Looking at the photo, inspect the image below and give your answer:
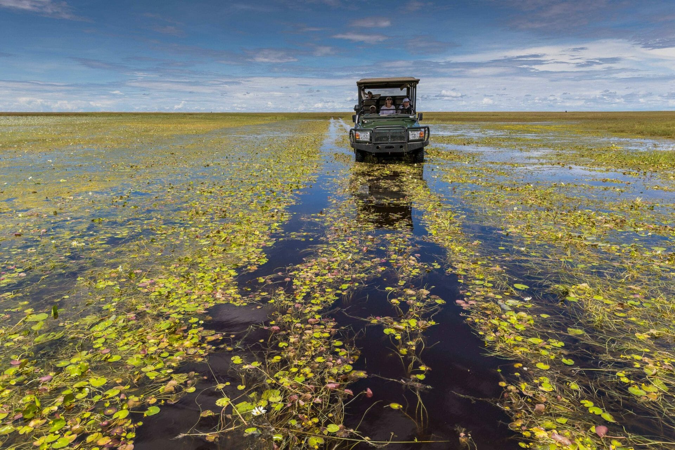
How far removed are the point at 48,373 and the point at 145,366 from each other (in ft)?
2.86

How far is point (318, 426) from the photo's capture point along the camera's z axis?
2576 millimetres

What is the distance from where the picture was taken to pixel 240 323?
13.0ft

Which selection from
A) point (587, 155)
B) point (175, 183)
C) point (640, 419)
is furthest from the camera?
point (587, 155)

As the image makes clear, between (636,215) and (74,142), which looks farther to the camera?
(74,142)

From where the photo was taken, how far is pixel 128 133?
37031mm

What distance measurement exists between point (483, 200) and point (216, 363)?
8.63 meters

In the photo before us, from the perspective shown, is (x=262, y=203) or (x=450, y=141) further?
(x=450, y=141)

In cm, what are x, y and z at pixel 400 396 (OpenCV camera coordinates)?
(55, 150, 284)

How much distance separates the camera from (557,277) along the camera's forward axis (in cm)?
495

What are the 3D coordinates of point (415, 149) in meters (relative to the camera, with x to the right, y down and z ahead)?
(3.35, -3.24, 14.05)

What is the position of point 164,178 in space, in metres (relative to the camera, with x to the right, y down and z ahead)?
(-6.93, -1.85, 13.02)

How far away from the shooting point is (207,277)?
5074 millimetres

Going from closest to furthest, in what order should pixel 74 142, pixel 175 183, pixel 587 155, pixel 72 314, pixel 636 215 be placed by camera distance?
pixel 72 314
pixel 636 215
pixel 175 183
pixel 587 155
pixel 74 142

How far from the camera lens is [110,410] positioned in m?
2.71

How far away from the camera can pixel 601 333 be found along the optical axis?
11.9 ft

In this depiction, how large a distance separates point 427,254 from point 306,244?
232 centimetres

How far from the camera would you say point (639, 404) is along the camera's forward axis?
2.72 m

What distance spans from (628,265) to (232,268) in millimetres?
6457

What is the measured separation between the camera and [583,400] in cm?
275

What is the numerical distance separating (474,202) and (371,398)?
775 centimetres

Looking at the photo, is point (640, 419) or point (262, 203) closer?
point (640, 419)

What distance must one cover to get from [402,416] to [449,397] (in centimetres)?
48
